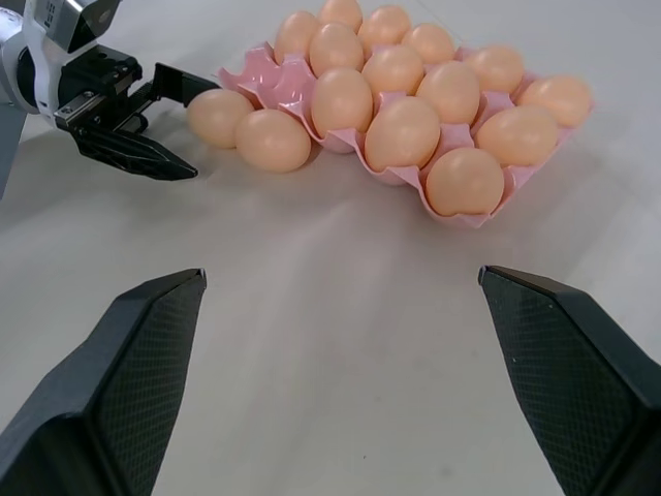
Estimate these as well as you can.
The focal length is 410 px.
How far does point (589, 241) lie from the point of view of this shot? Close to 22.9 cm.
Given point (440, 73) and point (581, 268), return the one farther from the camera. Looks like point (440, 73).
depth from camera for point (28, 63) Close to 24.1 cm.
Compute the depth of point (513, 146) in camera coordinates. Point (513, 146) sits about 23.3 cm away.
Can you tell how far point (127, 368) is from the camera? Its depth is about 6.3 cm.
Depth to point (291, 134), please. I'd say 25.0 cm.
